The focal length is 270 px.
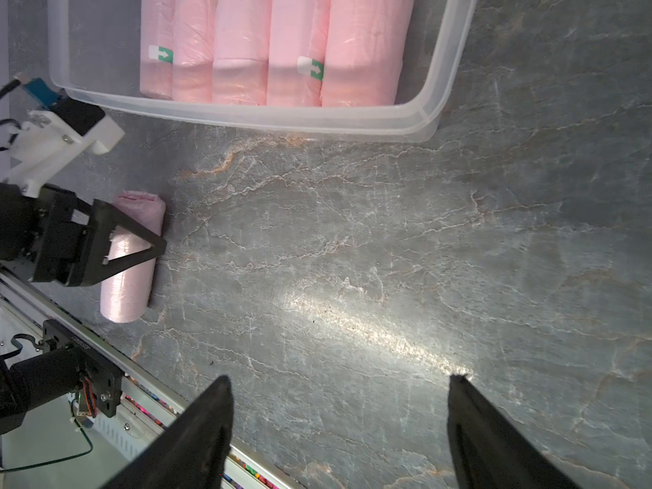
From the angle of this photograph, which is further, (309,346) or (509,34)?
(309,346)

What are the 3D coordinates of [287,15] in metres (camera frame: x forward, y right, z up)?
(0.172, -0.024, 0.135)

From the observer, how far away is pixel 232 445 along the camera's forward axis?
30.5cm

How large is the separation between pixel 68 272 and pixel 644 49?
0.418m

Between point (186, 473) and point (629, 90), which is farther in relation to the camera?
point (629, 90)

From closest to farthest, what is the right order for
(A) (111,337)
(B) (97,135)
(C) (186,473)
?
(C) (186,473), (B) (97,135), (A) (111,337)

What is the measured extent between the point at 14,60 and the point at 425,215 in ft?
2.144

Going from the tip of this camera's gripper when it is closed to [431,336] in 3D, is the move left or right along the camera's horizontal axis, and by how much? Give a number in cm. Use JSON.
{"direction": "right", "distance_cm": 7.4}

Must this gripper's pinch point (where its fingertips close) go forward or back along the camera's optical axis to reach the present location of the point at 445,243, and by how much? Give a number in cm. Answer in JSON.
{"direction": "forward", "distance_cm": 9.4}

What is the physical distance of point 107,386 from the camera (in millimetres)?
393

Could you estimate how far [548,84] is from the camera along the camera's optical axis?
0.511 feet

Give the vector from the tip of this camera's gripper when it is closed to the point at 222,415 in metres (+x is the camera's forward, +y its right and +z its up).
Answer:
(-0.003, -0.038, -0.004)

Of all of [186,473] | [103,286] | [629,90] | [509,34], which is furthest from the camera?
[103,286]

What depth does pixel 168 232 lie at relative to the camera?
1.046 ft

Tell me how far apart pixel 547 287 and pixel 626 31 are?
137mm

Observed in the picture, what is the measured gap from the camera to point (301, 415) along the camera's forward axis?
260 millimetres

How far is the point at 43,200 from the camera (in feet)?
0.744

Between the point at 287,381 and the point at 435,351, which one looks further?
the point at 287,381

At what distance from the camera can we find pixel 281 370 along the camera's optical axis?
266mm

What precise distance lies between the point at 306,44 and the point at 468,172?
12.9 cm

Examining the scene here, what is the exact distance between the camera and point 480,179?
0.176 meters

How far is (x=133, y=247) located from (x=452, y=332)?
308 millimetres

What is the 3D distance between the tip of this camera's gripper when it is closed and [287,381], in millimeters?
187

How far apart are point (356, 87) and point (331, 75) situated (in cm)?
1.9

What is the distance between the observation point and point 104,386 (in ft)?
1.302

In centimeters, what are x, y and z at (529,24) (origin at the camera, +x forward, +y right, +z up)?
(15.7, 12.2, 12.3)

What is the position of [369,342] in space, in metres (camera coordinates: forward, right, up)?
(0.223, 0.036, -0.074)
